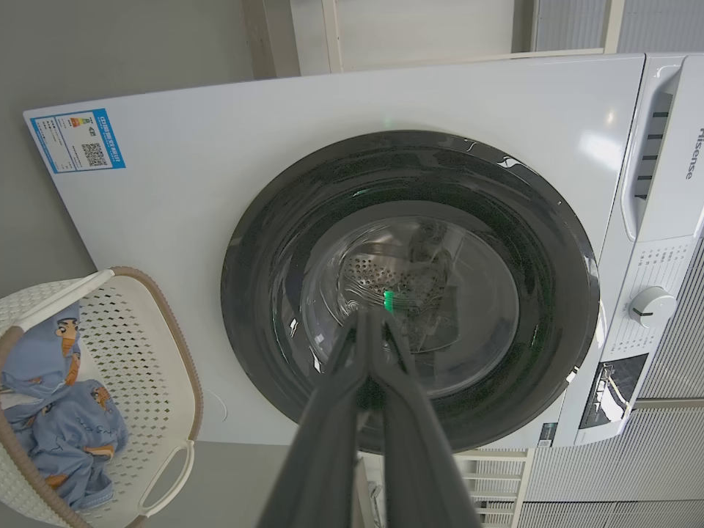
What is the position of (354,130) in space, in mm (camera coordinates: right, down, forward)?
(3, -136, 369)

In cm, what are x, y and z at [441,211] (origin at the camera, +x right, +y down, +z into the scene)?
(9.9, -5.7, 39.3)

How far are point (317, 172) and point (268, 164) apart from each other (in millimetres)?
62

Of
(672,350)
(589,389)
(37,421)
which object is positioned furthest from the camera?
(672,350)

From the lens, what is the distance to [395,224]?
0.438 meters

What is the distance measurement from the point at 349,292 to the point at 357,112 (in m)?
0.251

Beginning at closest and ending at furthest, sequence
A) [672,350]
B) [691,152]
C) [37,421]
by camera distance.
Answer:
[691,152] < [37,421] < [672,350]

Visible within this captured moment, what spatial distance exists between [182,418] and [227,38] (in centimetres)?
82.5

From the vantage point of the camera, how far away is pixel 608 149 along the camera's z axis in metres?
0.338

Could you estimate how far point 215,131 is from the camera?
15.32 inches

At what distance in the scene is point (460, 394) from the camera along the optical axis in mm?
507

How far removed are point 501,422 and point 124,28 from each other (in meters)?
0.835

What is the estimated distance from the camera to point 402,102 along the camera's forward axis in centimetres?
34.7

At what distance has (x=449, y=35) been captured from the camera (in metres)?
0.939

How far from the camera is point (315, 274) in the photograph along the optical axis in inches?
18.57

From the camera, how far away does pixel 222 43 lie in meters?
0.844

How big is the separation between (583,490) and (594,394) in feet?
6.053

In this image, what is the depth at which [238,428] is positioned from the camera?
0.650 m

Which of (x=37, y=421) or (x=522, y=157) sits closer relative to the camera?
(x=522, y=157)

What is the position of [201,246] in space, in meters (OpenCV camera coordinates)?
(-0.187, -0.021, 0.465)

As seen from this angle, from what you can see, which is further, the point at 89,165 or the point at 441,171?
the point at 89,165

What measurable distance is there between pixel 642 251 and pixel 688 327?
130.3cm

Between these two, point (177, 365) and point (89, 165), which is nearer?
point (89, 165)
